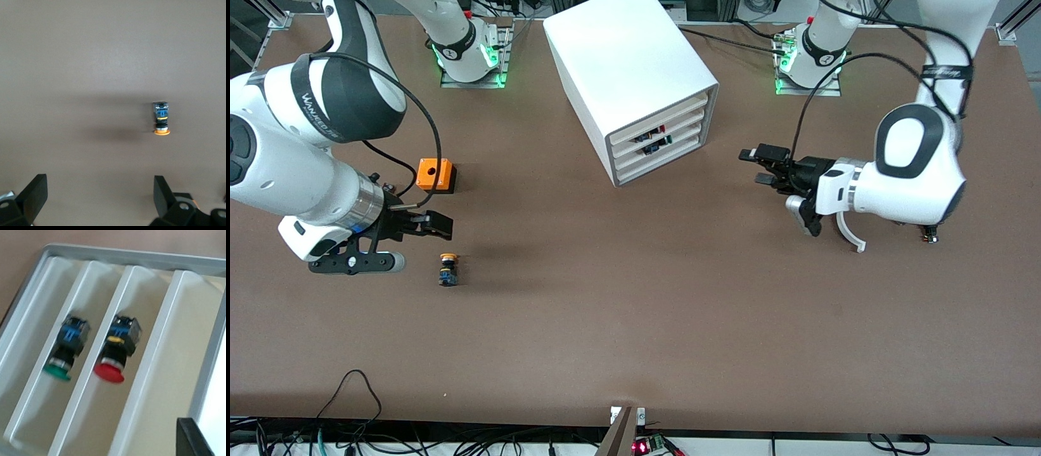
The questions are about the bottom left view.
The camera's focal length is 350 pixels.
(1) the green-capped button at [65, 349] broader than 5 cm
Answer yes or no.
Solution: No
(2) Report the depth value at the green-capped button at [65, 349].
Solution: The camera is separated from the green-capped button at [65, 349] by 43.4 cm.
